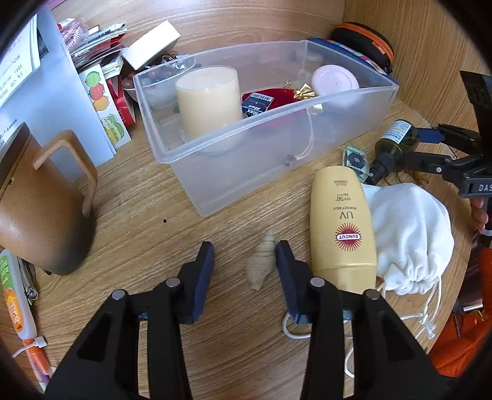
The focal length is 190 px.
Wiping the photo from its left edge toward its right edge, which gets reached sooner, the seashell at pixel (260, 263) or the yellow sunscreen tube at pixel (341, 228)? The seashell.
If the photo were rotated 180 degrees, which side of the seashell at pixel (260, 263) would the yellow sunscreen tube at pixel (341, 228) be on, right or left? Left.
